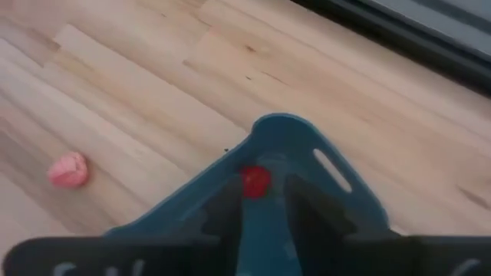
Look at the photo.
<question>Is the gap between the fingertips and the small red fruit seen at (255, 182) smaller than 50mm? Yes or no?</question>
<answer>No</answer>
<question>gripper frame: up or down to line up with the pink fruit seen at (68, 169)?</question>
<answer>Down</answer>
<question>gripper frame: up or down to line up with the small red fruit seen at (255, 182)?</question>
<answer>Down</answer>
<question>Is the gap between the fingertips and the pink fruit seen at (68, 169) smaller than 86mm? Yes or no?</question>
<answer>No</answer>
